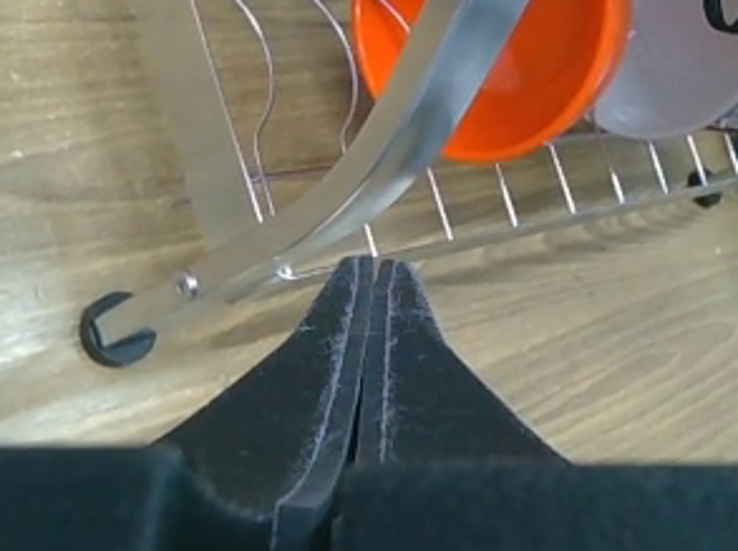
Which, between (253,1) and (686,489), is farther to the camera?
(253,1)

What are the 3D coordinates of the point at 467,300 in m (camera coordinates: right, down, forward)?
(0.043, 0.010, 0.431)

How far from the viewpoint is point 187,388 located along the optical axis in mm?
336

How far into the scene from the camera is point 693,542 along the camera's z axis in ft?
0.107

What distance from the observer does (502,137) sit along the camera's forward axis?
1.158 feet

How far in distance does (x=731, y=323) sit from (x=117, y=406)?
371 mm

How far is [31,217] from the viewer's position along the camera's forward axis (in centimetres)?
31.8

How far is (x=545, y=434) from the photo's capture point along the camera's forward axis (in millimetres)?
437

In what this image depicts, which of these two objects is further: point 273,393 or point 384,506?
point 273,393

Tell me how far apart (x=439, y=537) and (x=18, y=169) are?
0.310 metres

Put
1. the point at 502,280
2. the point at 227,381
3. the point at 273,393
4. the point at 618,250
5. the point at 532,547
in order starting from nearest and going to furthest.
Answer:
the point at 532,547 < the point at 273,393 < the point at 227,381 < the point at 502,280 < the point at 618,250

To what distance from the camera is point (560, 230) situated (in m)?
0.484

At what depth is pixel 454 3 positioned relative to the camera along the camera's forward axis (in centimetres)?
19.0

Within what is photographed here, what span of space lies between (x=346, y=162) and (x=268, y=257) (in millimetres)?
39

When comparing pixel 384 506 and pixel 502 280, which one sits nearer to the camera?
pixel 384 506

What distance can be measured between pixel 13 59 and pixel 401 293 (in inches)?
9.64

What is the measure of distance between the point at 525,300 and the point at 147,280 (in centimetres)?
18.6

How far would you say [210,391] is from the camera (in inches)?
13.45

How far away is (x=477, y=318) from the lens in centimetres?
43.1

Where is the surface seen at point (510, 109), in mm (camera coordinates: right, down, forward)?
(52, -61, 357)

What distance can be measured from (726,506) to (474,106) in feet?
1.121

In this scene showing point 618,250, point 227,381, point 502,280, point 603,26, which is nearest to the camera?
point 603,26

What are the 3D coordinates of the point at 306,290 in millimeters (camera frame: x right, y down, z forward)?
(-23, 5, 379)
